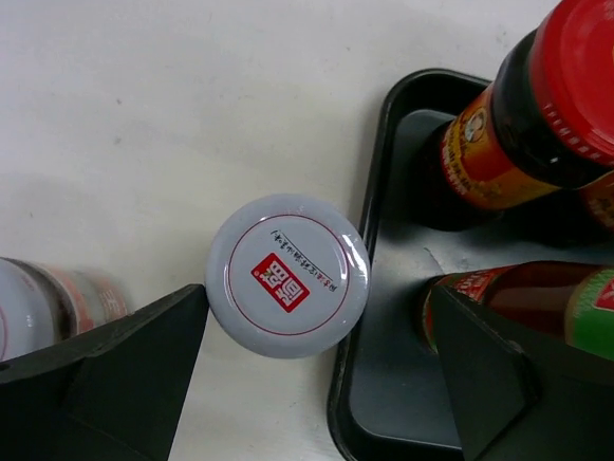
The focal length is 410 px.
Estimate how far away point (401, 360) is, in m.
0.250
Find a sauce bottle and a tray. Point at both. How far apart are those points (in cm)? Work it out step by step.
Sauce bottle: pixel (576, 106), depth ≈ 13.2 cm
Tray: pixel (391, 420), depth ≈ 24.5 cm
Gap in the image plane ≈ 15.4 cm
Depth gap = 24.5 − 13.2 = 11.3 cm
Straight-line distance = √(gap in the image plane² + depth gap²) = √(15.4² + 11.3²) = 19.1 cm
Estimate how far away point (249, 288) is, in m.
0.149
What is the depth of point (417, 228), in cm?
26.2
